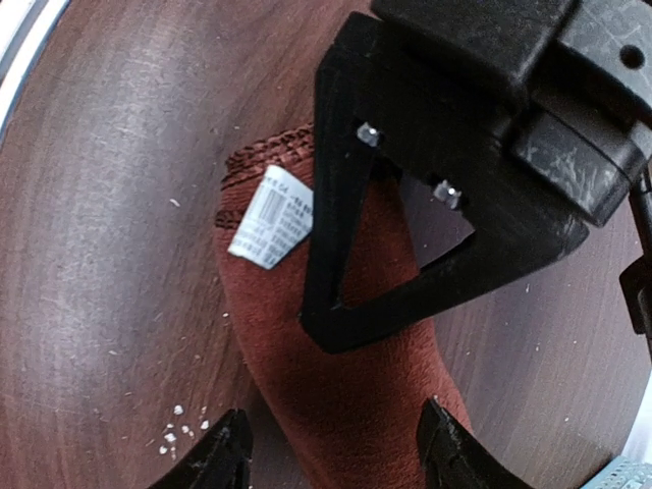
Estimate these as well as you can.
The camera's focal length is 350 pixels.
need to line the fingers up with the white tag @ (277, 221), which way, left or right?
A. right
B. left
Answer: B
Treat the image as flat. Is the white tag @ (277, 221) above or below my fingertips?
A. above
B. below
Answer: A
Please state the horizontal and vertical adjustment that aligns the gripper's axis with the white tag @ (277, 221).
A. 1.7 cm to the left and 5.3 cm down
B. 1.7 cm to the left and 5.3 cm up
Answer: B
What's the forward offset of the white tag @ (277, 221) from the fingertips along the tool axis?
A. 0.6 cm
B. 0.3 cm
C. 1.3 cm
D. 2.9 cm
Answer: D
